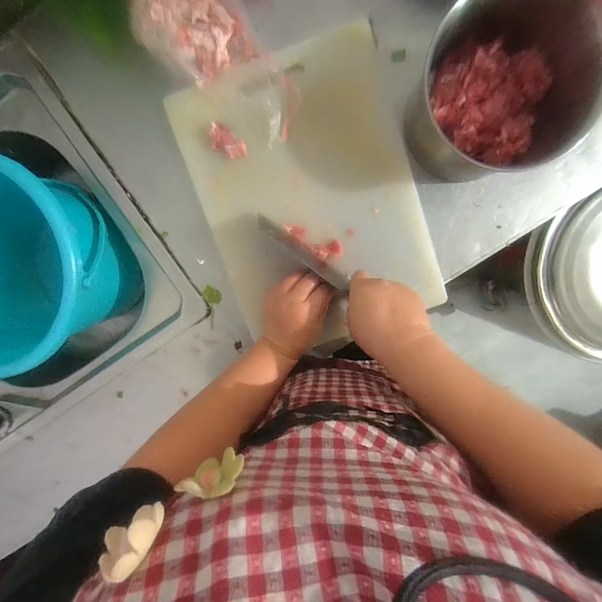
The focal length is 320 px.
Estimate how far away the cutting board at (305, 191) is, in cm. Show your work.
Edge pixels: (352, 21), (434, 307)
True span ~ 40.1 cm
Apparent span = sqrt((434 - 352)**2 + (307 - 21)**2) = 298 px
Distance = focal length * true span / apparent span = 320 * 40.1 / 298 = 43.1 cm
